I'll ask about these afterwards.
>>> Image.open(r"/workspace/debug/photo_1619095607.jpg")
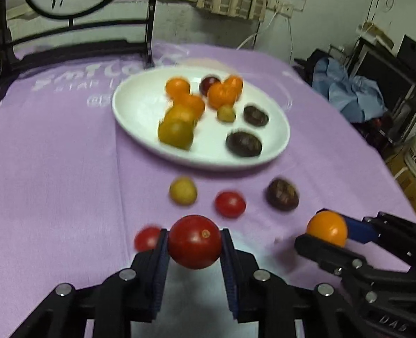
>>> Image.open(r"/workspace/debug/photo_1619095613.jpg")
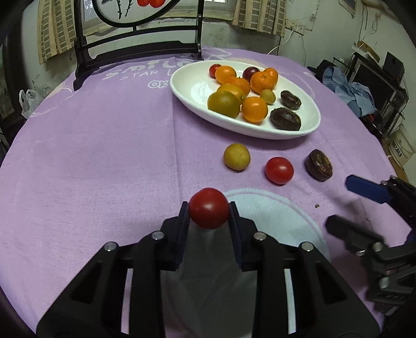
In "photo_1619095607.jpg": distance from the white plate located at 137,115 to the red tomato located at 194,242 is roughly 23.1 centimeters
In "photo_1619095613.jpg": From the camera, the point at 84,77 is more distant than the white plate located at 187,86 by 5.6 centimeters.
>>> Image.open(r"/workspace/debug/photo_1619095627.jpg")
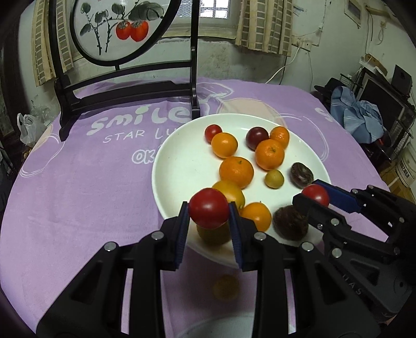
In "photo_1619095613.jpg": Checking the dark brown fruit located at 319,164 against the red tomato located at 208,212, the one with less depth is the red tomato.
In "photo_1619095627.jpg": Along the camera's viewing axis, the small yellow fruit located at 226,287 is 11.5 centimeters out.
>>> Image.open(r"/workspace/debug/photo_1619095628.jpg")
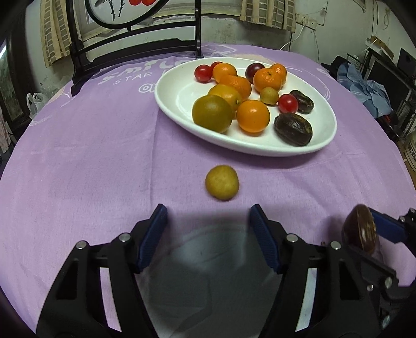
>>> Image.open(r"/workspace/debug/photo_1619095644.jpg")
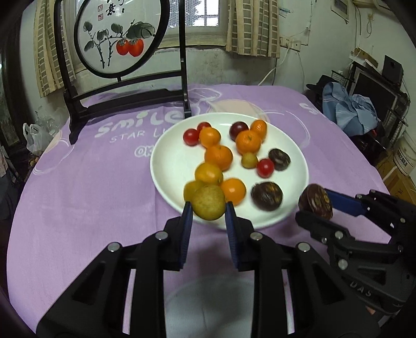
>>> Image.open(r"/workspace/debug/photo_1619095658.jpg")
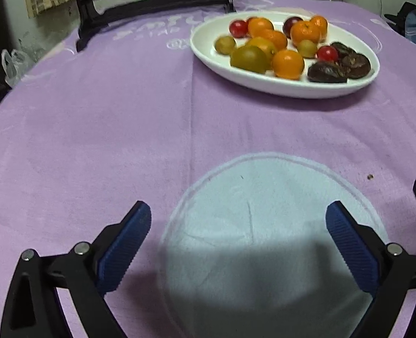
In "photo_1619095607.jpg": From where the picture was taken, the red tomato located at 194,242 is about 9.6 centimeters away.
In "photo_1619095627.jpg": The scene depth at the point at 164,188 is 18.2 centimeters.
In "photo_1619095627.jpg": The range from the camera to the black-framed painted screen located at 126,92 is 31.0 centimeters.
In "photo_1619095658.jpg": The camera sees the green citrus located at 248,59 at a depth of 19.1 centimeters.
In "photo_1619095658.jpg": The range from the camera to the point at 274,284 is 11.5 centimeters.
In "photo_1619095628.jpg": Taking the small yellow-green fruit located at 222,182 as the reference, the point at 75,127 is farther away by 6.9 centimeters.
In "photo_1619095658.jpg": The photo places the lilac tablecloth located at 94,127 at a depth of 20.9 centimeters.
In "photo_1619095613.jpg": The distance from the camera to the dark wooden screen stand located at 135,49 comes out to 31.6 centimeters.
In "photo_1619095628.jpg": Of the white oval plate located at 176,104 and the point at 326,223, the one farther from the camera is the white oval plate located at 176,104.
